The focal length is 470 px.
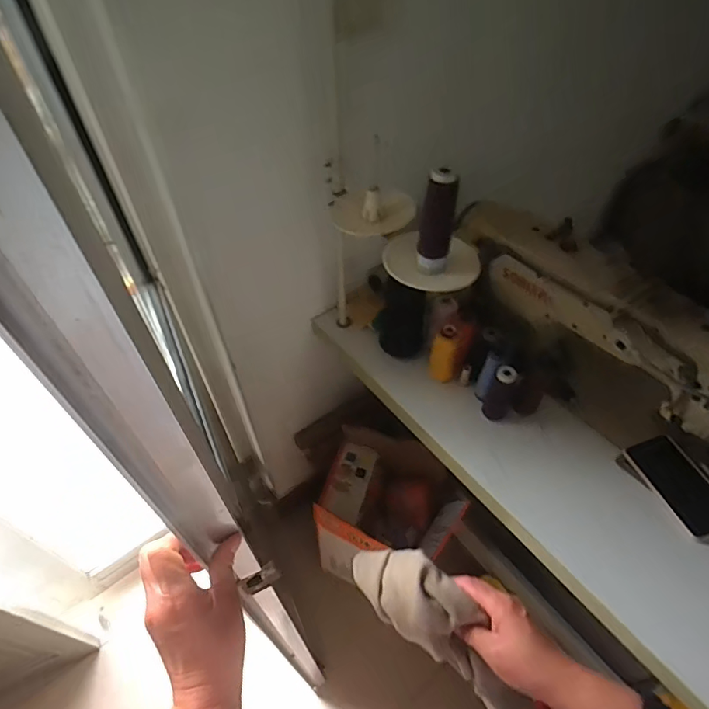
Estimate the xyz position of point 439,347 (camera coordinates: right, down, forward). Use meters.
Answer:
(0.145, -0.011, 0.798)

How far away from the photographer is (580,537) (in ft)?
2.270

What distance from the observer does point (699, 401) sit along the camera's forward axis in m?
0.658

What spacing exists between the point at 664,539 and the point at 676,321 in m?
0.309

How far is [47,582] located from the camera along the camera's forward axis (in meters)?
1.181

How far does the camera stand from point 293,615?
1170 millimetres

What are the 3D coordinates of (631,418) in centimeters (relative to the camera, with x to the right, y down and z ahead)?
(45.7, 10.7, 78.3)

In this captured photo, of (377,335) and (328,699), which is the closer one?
(377,335)

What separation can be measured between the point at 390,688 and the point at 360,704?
8.0 centimetres

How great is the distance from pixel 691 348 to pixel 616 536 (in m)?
0.288

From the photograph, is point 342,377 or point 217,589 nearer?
point 217,589

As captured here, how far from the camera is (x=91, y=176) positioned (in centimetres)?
57.2

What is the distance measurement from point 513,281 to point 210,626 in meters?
0.687

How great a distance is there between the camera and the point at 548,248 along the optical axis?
77.1 centimetres

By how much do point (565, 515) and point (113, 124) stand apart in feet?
2.799

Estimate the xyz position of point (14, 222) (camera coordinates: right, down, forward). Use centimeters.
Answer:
(-11.1, -4.3, 14.9)

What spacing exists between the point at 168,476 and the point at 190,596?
0.358 ft

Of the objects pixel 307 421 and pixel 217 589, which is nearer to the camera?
pixel 217 589

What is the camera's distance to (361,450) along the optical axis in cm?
113.7

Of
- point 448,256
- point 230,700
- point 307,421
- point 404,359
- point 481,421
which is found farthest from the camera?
point 307,421

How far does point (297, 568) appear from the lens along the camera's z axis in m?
1.227

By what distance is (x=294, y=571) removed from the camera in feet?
3.997

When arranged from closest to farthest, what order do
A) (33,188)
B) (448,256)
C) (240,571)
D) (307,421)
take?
(33,188)
(240,571)
(448,256)
(307,421)
